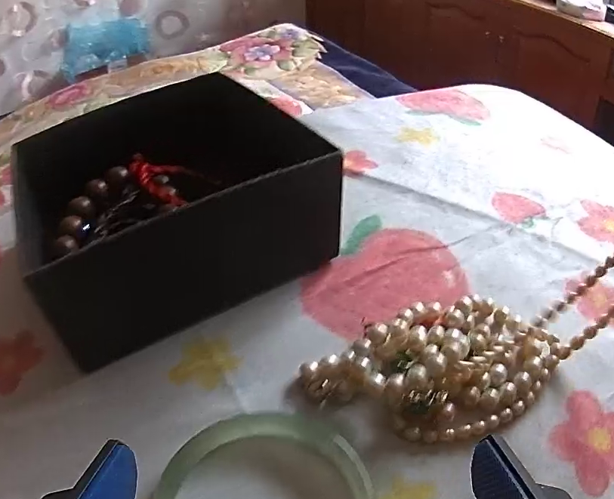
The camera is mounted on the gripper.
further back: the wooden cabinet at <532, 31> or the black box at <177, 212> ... The wooden cabinet
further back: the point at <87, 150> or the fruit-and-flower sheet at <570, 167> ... The fruit-and-flower sheet at <570, 167>
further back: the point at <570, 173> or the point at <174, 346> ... The point at <570, 173>
